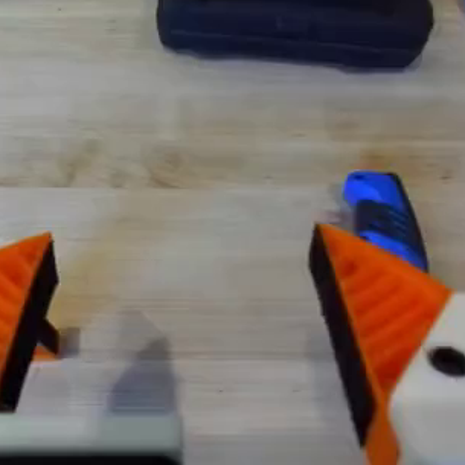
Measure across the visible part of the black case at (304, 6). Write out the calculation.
True size ~ 22.3 cm
Opposite edges: (159, 6), (430, 6)
Apparent size = 430 - 159 = 271 px
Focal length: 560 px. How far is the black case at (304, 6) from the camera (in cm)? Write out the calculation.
Distance from the camera = focal length * true size / apparent size = 560 * 22.3 / 271 = 46.1 cm
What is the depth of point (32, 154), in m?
0.470
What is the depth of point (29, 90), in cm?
49.6
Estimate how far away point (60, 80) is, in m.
0.501
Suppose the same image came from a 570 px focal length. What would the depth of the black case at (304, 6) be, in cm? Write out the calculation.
Distance from the camera = focal length * true size / apparent size = 570 * 22.3 / 271 = 46.9 cm
